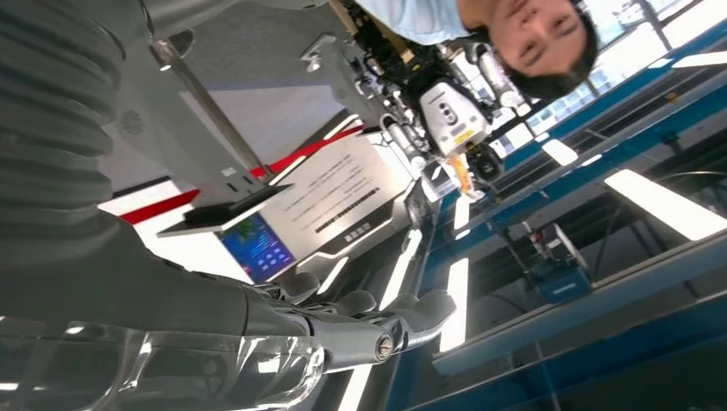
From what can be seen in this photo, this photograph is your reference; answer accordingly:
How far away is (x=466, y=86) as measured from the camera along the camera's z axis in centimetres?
195.8

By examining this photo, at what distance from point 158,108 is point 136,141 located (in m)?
0.157

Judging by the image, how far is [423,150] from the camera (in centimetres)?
209.7

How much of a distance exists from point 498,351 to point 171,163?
6.824 ft

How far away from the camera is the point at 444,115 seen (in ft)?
6.303

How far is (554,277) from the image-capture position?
2.002m

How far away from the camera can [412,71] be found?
2000 millimetres

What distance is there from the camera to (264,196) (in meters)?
1.414

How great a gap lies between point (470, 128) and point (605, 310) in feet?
4.188

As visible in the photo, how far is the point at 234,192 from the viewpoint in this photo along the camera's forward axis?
1373 mm

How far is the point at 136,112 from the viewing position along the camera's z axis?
135.8 cm

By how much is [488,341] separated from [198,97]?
2183 mm

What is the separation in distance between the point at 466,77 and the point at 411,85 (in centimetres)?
29.2

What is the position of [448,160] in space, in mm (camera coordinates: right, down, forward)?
(460, -243, 2026)

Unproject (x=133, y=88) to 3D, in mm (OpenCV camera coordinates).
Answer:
(-838, -427, 1344)

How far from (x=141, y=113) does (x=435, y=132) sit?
133.8 cm

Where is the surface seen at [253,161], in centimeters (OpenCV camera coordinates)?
(-58.3, -23.2, 196.3)

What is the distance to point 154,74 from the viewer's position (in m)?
1.450
